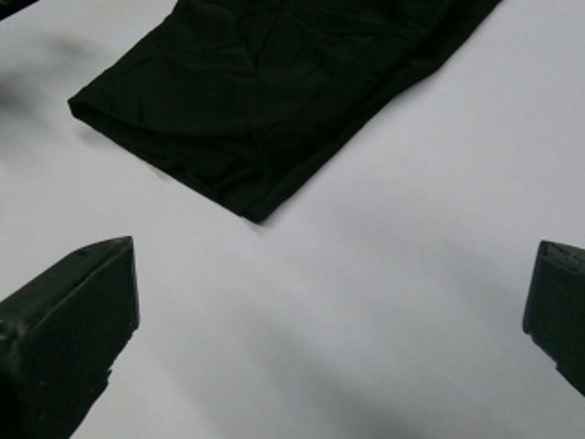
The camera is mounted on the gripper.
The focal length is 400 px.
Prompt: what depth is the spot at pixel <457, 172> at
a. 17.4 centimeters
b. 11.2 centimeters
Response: a. 17.4 centimeters

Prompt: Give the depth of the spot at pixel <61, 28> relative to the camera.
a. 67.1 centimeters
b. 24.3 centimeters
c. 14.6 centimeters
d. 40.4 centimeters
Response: d. 40.4 centimeters

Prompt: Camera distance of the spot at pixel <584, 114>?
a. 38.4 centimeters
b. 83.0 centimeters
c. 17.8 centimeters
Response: c. 17.8 centimeters

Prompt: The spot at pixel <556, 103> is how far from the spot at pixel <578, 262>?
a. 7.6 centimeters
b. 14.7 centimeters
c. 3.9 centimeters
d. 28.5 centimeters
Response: b. 14.7 centimeters

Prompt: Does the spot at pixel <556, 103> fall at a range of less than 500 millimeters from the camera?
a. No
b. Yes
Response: b. Yes

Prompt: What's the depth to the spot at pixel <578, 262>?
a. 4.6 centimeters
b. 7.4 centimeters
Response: b. 7.4 centimeters

